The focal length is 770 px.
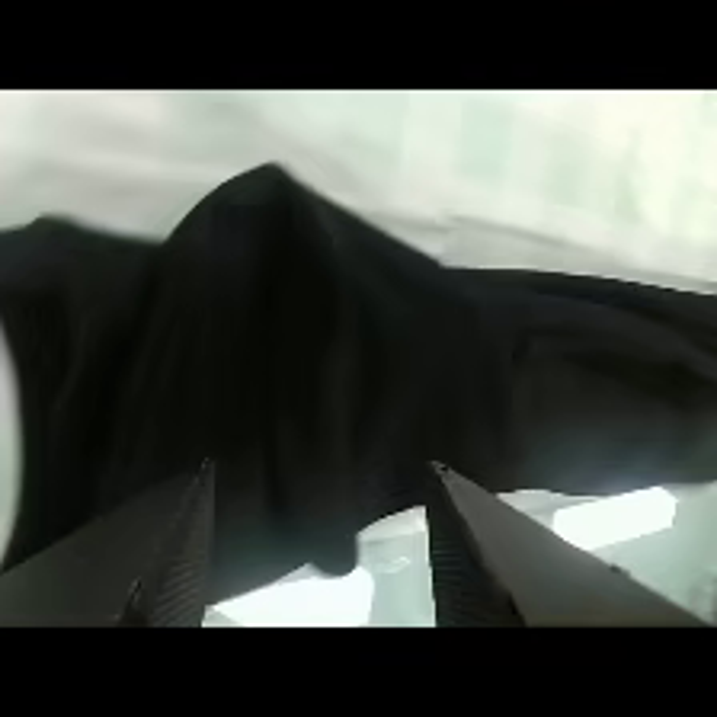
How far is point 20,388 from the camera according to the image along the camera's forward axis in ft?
0.845

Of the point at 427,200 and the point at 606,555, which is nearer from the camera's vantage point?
the point at 427,200

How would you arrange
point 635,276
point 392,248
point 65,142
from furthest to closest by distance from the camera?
point 635,276, point 392,248, point 65,142

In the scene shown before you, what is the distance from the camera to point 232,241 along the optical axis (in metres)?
0.292

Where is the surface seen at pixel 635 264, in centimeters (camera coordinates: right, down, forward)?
(20.0, -7.1, 51.0)

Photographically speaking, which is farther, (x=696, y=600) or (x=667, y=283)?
(x=696, y=600)

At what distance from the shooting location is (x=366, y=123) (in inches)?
12.69

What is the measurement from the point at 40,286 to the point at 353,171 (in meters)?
0.140

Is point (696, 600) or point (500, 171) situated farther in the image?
point (696, 600)

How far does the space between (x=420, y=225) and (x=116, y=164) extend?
0.155m

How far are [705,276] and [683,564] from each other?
0.938ft

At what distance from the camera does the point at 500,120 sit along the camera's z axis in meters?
0.378

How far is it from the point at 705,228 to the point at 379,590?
0.364 metres

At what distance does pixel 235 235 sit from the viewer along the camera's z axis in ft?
0.957

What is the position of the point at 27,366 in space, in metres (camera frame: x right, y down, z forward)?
(-0.103, -0.001, 0.257)

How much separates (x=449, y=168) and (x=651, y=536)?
1.392ft

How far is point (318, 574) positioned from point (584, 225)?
255 millimetres

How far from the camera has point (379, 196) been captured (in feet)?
1.114

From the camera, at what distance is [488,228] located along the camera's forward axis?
1.300 ft

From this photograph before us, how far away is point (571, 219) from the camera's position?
445mm

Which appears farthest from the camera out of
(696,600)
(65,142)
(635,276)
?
(696,600)

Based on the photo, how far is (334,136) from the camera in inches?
12.34

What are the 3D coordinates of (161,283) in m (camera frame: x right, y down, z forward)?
(-0.062, -0.032, 0.278)
